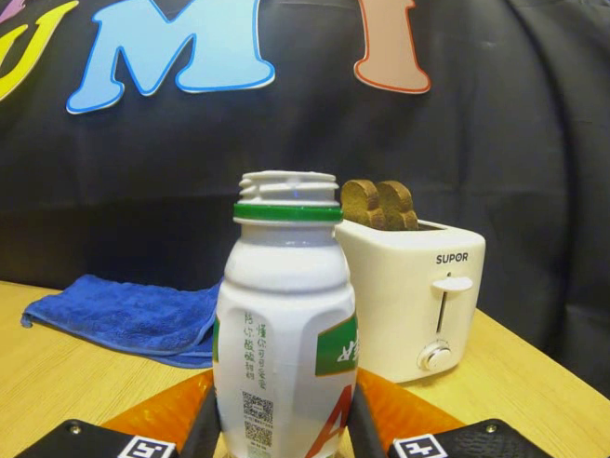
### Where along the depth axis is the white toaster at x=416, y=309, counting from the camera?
Approx. 22 centimetres

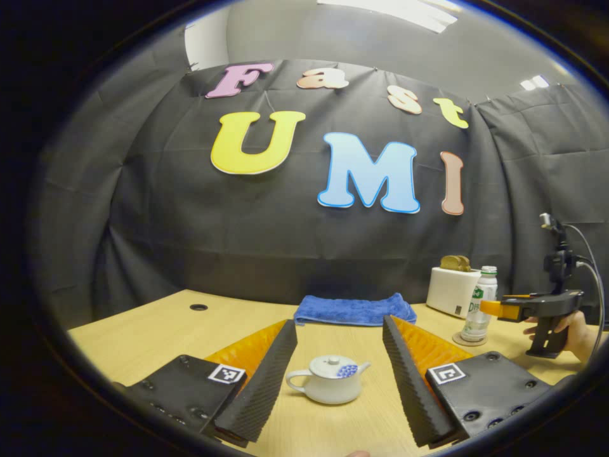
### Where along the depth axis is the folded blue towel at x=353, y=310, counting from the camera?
Approx. 55 centimetres

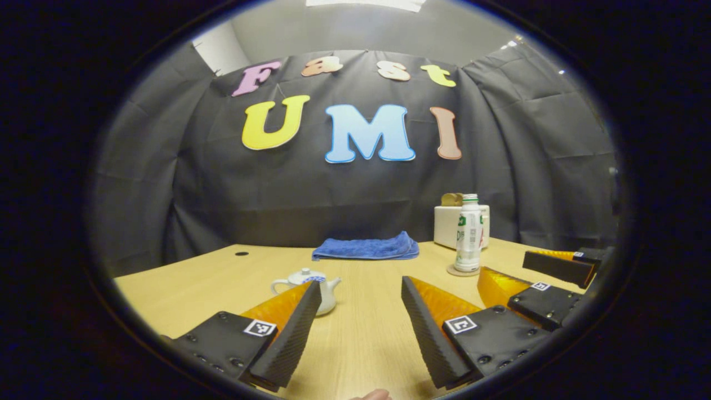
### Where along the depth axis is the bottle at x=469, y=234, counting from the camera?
Approx. 34 centimetres

